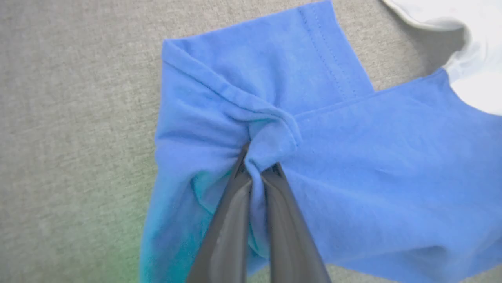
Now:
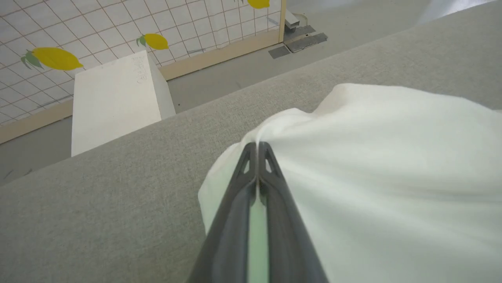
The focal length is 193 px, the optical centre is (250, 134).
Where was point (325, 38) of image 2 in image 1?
out of view
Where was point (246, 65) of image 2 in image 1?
out of view
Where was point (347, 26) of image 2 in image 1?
out of view
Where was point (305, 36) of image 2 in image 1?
out of view
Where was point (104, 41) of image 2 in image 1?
out of view
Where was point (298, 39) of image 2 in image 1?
out of view
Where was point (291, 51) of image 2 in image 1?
out of view
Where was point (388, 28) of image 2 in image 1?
out of view
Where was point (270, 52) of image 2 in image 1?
out of view
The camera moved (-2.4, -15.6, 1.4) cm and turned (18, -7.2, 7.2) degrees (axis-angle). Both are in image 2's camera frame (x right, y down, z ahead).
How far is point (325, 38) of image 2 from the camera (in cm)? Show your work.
Match in image 1: out of view, so can't triangulate
Depth: about 78.5 cm
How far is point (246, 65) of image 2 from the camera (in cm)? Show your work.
Match in image 1: out of view, so can't triangulate
Depth: about 74.3 cm
